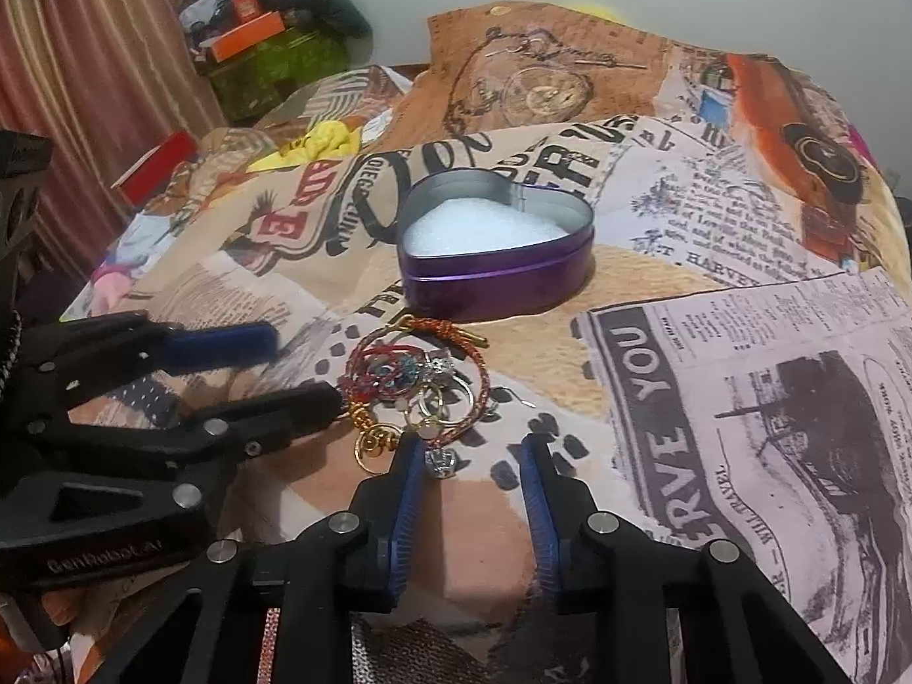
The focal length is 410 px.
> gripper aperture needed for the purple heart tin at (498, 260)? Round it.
About 9 cm across.
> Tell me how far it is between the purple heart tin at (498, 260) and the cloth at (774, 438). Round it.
Just about 14 cm.
